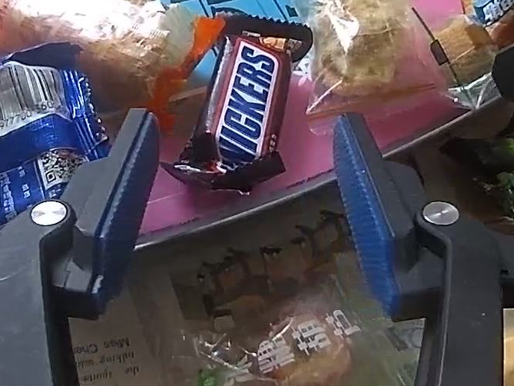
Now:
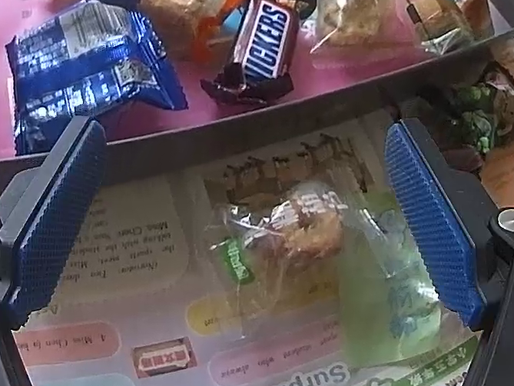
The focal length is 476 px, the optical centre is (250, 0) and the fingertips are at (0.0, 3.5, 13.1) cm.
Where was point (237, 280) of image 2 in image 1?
out of view
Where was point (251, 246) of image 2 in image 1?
out of view
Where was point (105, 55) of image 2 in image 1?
[26, 143]
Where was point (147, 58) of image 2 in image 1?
[83, 143]
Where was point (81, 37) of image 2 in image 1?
out of view
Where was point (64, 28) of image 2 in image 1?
out of view
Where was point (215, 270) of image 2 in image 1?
out of view
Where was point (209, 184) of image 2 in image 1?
[180, 289]
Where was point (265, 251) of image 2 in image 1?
out of view
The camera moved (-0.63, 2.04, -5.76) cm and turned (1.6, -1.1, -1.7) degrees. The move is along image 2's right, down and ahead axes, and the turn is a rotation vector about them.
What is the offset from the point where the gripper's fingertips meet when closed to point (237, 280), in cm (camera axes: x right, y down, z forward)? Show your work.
Match in image 1: out of view, so can't triangulate
Depth by eye ≈ 14.3 cm
Right of the camera ≈ -0.5 cm
Down from the camera ≈ 9.6 cm
Offset = (right, down, depth) - fingertips = (-0.5, 9.6, 14.3) - (0.0, 3.5, 13.1) = (-0.5, 6.1, 1.2) cm
If I closed now, would that point be between the fingertips? no
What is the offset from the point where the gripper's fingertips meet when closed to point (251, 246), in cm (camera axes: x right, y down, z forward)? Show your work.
Match in image 1: out of view, so can't triangulate
Depth by eye ≈ 15.0 cm
Right of the camera ≈ 0.0 cm
Down from the camera ≈ 8.6 cm
Offset = (right, down, depth) - fingertips = (0.0, 8.6, 15.0) - (0.0, 3.5, 13.1) = (0.0, 5.1, 1.9) cm
If I closed now, would that point be between the fingertips? no
